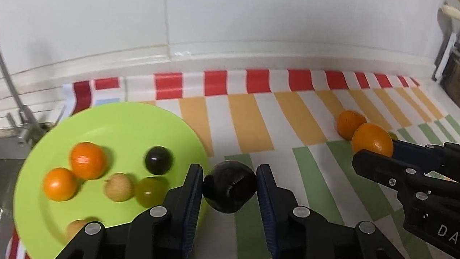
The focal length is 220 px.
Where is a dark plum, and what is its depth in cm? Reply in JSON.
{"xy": [229, 191], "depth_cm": 10.9}
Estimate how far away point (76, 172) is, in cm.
17.0
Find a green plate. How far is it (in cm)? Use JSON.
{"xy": [51, 215], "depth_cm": 14.8}
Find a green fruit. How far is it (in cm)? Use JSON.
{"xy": [149, 191], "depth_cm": 16.6}
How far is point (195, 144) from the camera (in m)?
0.22
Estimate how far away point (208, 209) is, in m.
0.19
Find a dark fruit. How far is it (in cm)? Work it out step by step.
Pixel: (158, 159)
Endpoints: (144, 160), (173, 160)
Apparent span = 173 - 144 = 29 px
Physical span: about 2.7 cm
Distance from the camera = focal length * physical span / apparent span = 220 * 2.7 / 29 = 20.5 cm
